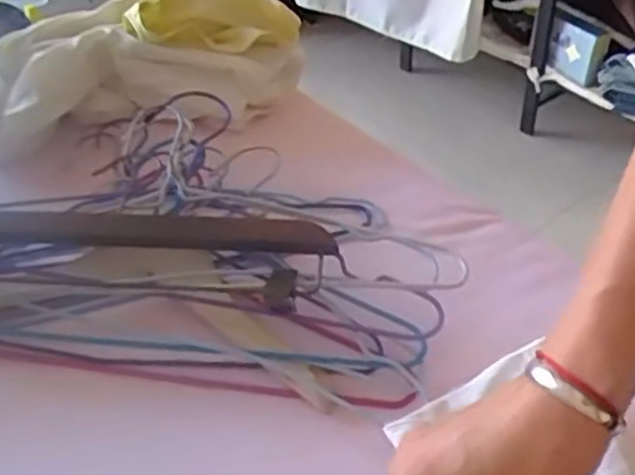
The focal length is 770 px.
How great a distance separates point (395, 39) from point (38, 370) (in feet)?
4.116

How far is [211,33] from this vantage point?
2.426 feet

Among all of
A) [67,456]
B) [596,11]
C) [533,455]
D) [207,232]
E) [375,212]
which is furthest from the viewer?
[596,11]

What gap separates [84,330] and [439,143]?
1.321m

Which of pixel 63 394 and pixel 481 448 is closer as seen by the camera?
pixel 481 448

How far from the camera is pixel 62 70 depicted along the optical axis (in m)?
0.699

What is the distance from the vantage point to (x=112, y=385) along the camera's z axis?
51.0 cm

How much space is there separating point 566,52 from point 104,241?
110.0cm

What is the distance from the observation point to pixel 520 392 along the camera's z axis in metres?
0.326

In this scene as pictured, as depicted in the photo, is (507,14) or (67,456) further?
(507,14)

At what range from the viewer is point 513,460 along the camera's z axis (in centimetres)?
30.9

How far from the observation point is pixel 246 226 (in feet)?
1.756

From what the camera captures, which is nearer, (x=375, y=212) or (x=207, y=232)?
(x=207, y=232)

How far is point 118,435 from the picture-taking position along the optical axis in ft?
1.591

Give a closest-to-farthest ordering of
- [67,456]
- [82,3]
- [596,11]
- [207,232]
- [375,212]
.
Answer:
[67,456], [207,232], [375,212], [596,11], [82,3]

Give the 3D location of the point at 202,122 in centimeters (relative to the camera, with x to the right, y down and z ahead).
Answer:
(-10.6, -10.7, 71.5)

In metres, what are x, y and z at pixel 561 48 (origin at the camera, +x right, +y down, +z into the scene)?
(0.447, -0.347, 1.404)

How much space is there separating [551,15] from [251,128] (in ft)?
2.924

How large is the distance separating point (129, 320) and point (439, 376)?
213mm

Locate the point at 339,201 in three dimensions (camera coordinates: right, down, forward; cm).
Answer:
(1.8, -3.0, 63.7)

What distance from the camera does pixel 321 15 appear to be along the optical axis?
5.542 feet

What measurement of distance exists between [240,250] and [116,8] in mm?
331

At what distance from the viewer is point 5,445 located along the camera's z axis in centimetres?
48.5
